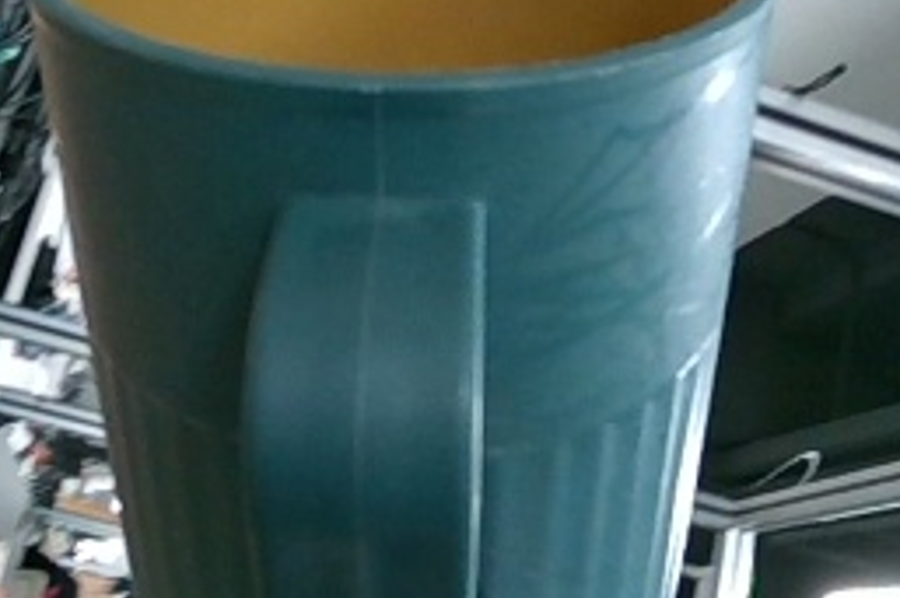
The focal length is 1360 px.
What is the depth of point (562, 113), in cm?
10.7
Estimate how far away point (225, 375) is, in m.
0.122
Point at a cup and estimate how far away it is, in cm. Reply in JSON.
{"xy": [400, 99], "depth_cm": 10.4}
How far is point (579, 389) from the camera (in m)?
0.122
